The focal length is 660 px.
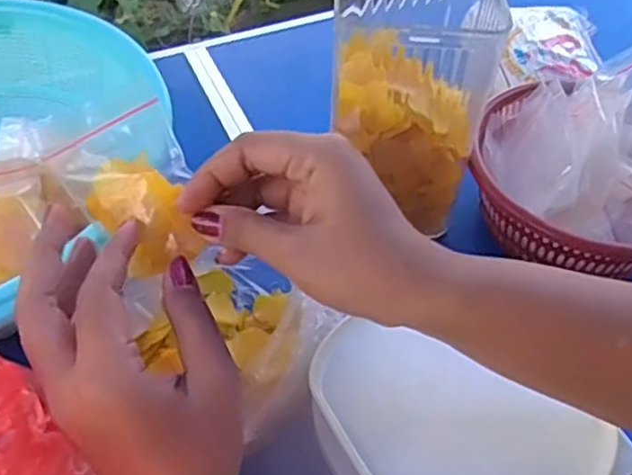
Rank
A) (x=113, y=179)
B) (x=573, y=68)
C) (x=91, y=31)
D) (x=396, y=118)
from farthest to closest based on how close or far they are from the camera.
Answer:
(x=573, y=68) > (x=91, y=31) > (x=396, y=118) > (x=113, y=179)

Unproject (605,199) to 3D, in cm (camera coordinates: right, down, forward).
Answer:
(19.7, -2.6, 44.1)

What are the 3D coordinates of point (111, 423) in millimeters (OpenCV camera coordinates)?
(-83, 76, 270)

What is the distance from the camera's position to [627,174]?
0.441 meters

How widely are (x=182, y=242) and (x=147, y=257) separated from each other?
0.018 m

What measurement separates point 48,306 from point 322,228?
12.3 centimetres

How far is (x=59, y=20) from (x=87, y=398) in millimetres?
352

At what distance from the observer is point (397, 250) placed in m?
0.299

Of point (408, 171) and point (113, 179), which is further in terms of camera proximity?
point (408, 171)

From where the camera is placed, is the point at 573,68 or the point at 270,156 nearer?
the point at 270,156

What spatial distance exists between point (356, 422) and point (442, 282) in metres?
0.099

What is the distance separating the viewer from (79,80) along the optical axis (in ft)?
1.727

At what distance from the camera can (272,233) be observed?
301 mm

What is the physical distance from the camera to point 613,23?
2.425 ft

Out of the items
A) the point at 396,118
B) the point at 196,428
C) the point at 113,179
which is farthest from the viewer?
the point at 396,118

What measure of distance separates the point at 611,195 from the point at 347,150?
232 millimetres

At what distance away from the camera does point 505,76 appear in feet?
1.925

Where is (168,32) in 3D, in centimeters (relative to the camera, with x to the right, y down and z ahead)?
(-27.8, -38.7, 126.1)

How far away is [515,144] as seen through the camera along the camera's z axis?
493 millimetres

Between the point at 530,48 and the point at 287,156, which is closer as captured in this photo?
the point at 287,156

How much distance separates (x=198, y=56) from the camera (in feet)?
2.125

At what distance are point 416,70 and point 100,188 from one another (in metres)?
0.244

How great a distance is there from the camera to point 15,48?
0.530 m
